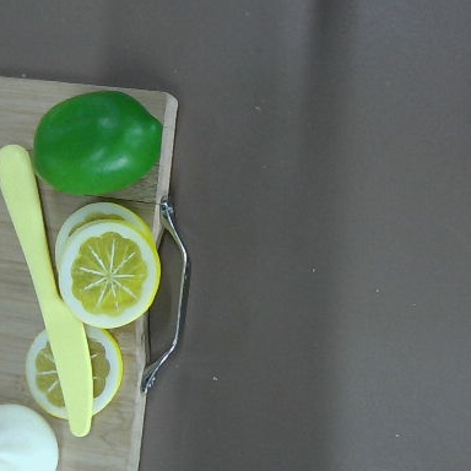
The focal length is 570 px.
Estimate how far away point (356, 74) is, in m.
0.33
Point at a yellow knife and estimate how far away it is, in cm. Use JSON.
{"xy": [66, 334], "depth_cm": 32.5}
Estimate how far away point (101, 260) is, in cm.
31.6
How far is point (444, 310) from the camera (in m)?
0.33
